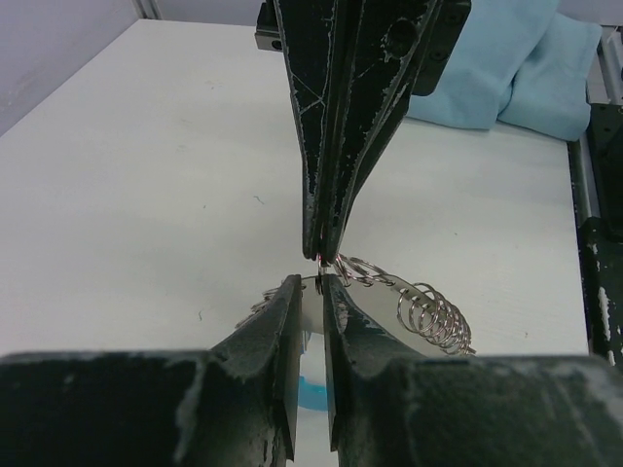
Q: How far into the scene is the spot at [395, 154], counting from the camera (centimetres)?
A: around 42.8 centimetres
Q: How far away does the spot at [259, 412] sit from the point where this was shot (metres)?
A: around 0.050 metres
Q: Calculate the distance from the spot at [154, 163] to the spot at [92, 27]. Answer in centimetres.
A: around 37.2 centimetres
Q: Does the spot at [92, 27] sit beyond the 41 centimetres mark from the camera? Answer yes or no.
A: yes
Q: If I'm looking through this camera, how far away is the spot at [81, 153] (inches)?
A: around 18.5 inches
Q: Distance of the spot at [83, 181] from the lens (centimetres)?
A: around 44.0 centimetres
